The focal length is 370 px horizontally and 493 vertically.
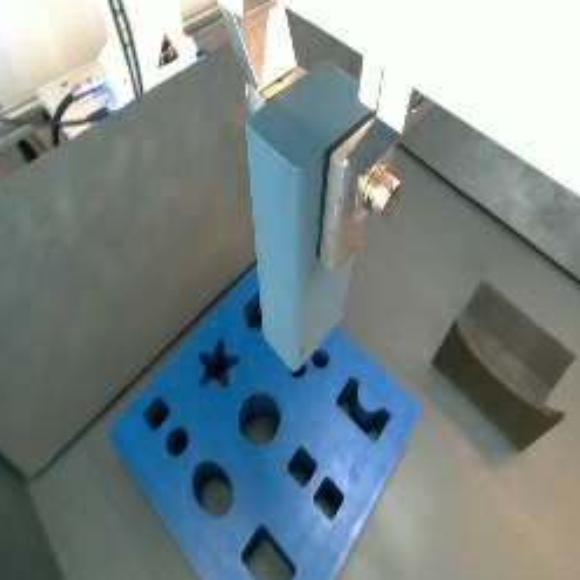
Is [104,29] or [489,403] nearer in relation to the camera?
[489,403]

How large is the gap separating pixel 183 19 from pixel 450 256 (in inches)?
28.33

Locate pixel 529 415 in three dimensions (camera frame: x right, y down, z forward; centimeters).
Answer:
(24.8, 9.7, 37.9)

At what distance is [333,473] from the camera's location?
349mm

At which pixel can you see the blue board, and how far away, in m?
[274,450], 0.358 m

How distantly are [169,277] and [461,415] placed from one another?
373mm

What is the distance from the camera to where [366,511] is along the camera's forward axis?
335 mm

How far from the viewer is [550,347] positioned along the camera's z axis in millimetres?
439

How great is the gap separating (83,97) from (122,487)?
1.611ft

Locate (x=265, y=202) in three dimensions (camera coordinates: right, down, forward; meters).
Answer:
(-0.009, -0.025, 0.137)

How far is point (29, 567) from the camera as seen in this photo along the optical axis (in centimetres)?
32.0

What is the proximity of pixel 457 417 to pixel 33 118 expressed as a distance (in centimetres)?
81.7

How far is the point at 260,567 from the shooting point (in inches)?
13.85

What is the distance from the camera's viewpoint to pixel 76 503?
0.376 m

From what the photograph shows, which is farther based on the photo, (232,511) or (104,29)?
(104,29)

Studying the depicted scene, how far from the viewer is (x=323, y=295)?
171 mm

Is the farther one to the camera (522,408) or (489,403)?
(489,403)

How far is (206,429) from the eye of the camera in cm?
36.5
